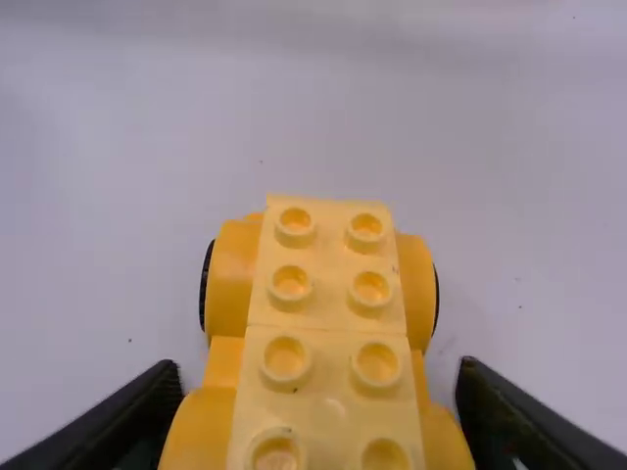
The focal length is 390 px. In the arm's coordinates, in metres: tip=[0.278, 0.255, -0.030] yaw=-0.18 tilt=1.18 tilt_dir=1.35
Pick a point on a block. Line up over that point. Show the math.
Block: at (325, 401)
Where the gripper would land: (317, 380)
Offset right in the image ≈ -0.001 m
Offset up in the image ≈ -0.014 m
Image right, in the arm's axes = (cos(yaw), sin(yaw)) = (cos(-0.18), sin(-0.18)) = (0.984, -0.179)
Image up, in the arm's axes = (-sin(yaw), cos(yaw)) = (0.179, 0.984)
Move = offset right * image right + offset up * image up = -0.001 * (0.984, -0.179) + (-0.014) * (0.179, 0.984) = (-0.003, -0.014) m
Goal = tip + move = (0.278, 0.255) + (-0.003, -0.014) = (0.275, 0.241) m
Distance to move = sqrt((-0.003)^2 + (-0.014)^2) = 0.014 m
Lined up before the move (within 0.02 m)? 0.014 < 0.02, so yes
